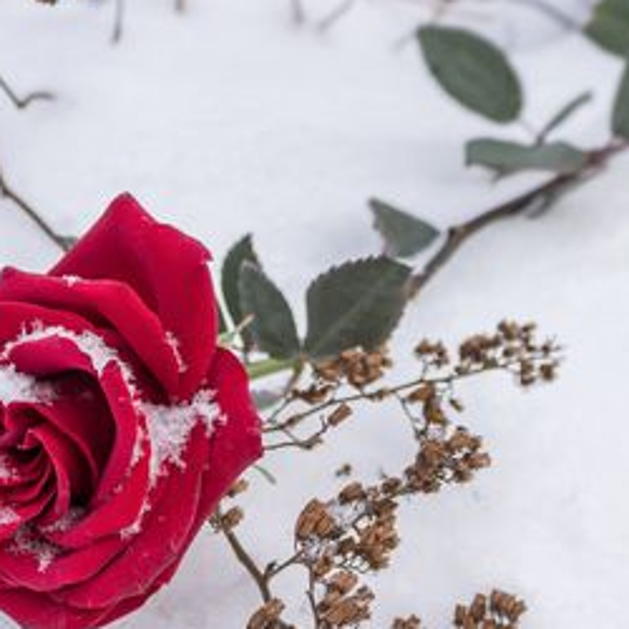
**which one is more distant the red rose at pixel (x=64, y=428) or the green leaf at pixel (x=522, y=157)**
green leaf

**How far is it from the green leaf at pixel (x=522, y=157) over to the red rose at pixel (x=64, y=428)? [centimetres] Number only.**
23.7

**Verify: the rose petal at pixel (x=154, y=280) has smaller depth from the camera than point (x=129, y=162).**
yes

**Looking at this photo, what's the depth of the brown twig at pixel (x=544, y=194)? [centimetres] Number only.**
59.7

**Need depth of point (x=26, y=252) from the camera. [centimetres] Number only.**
50.8

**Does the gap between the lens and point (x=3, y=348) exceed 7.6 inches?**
yes

